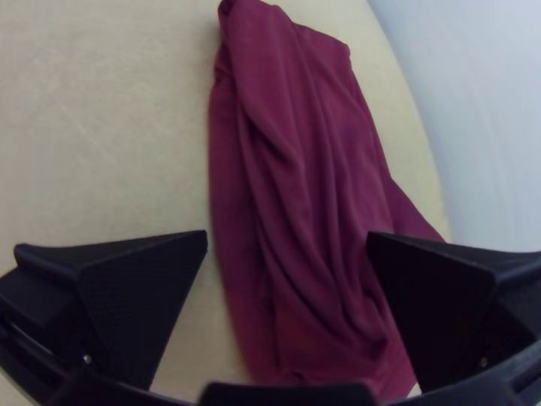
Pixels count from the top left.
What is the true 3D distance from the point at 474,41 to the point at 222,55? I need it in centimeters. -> Estimated: 36.9 centimeters.
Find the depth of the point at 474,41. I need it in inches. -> I'd say 9.2 inches.
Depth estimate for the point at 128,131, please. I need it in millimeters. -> I'd estimate 121 millimeters.
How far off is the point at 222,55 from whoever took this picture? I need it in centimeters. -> Close to 15.1 centimeters.
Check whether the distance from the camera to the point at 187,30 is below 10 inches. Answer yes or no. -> Yes.
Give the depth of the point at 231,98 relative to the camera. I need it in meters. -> It's 0.146 meters away.
